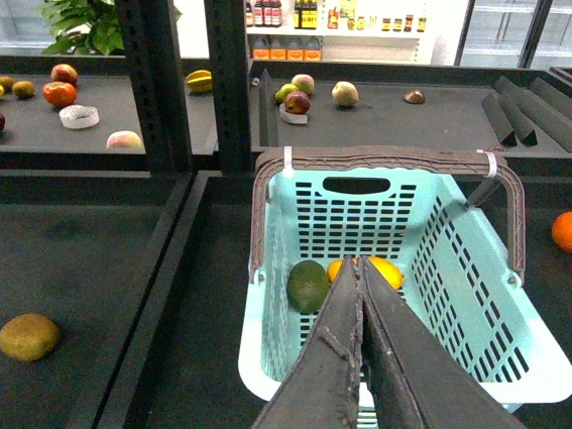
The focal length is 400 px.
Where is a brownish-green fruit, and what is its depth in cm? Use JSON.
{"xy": [28, 336], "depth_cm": 52.6}
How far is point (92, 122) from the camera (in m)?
1.157
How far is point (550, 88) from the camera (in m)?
1.456
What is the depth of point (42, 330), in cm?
53.7
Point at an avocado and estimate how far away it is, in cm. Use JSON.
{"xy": [309, 287], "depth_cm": 57.5}
